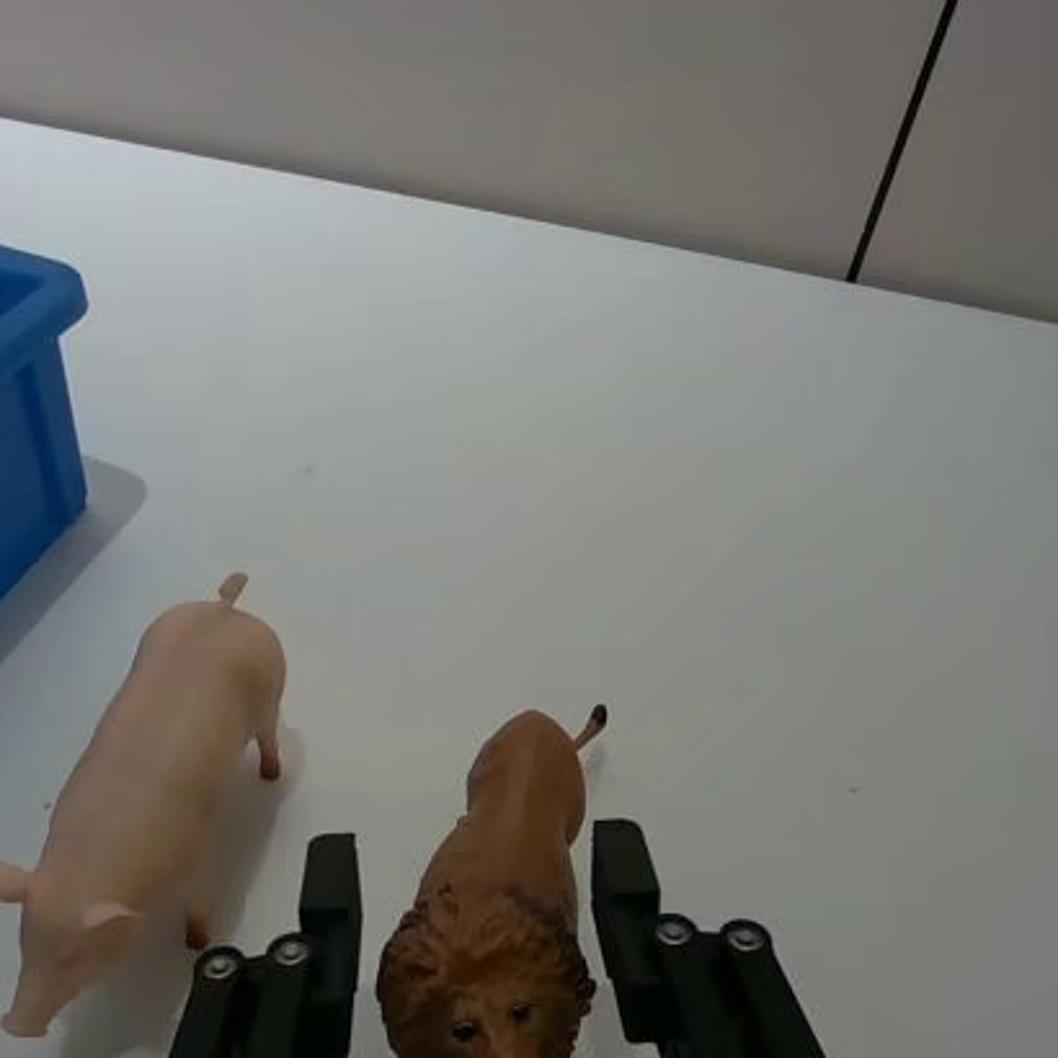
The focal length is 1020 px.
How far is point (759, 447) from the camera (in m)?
0.358
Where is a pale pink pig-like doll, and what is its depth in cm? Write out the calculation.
Location: (132, 824)
Edge pixels: (13, 999), (281, 652)
Span in the image = sqrt((281 - 13)^2 + (999 - 652)^2) = 438 px
Physical span: about 8.3 cm
Depth = focal length * physical span / span in the image = 1020 * 8.3 / 438 = 19.3 cm
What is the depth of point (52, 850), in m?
0.178
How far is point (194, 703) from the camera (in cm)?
19.7
